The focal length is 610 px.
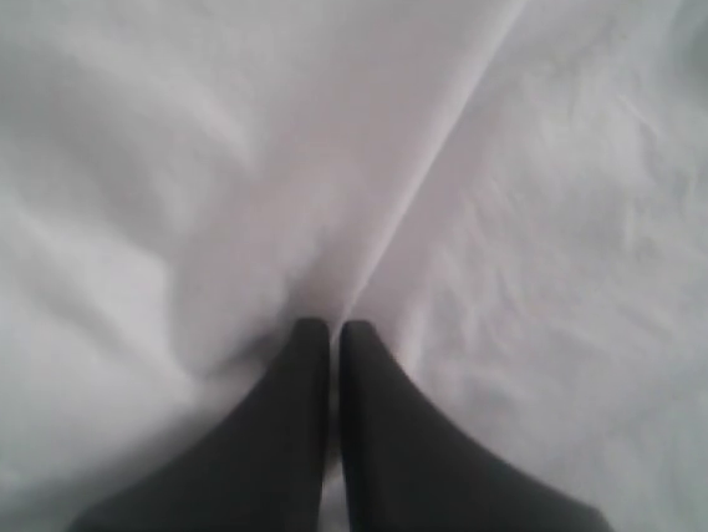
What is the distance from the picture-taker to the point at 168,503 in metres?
0.065

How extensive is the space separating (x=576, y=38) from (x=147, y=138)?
115mm

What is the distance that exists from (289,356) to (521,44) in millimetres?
103

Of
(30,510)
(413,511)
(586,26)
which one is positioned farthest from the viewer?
(586,26)

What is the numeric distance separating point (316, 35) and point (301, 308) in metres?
0.063

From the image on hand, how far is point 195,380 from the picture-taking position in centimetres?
12.7

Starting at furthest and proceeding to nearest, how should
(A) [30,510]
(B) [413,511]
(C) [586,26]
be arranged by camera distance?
(C) [586,26] → (A) [30,510] → (B) [413,511]

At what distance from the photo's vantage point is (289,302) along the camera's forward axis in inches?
5.33

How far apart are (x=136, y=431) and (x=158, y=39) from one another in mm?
79

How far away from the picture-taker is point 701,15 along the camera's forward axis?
18.1 centimetres

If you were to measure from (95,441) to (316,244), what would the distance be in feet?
0.192

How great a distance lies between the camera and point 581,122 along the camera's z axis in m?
0.162

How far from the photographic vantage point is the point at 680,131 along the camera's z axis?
0.176 meters

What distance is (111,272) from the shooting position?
122mm

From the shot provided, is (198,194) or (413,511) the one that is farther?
(198,194)

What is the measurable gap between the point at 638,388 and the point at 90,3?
0.159 m

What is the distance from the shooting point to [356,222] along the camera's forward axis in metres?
0.141

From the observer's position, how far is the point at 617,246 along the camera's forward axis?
16.6cm

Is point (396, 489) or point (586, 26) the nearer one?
point (396, 489)

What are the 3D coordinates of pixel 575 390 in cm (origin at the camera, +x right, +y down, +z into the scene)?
(5.6, 3.1, 15.8)

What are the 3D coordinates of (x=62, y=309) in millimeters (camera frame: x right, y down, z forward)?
(-56, 8, 118)

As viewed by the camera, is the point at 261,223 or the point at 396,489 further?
the point at 261,223

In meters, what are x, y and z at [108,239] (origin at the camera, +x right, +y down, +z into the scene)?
(-0.049, -0.005, 0.123)
